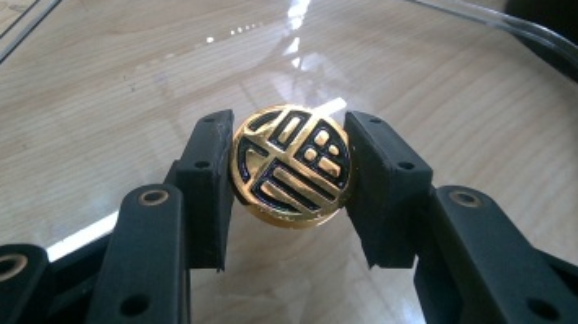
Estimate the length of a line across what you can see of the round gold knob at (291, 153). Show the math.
Actual span ≈ 3.4 cm
Edges: (291, 105), (291, 227)
Apparent span = 227 - 105 = 122 px
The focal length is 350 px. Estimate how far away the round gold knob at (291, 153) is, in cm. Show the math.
Depth = focal length · actual span / apparent span = 350 · 3.4 / 122 = 9.8 cm
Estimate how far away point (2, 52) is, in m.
0.175
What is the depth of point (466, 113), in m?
0.160
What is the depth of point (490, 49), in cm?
18.3
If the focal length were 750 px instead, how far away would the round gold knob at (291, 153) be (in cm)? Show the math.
Depth = focal length · actual span / apparent span = 750 · 3.4 / 122 = 20.9 cm
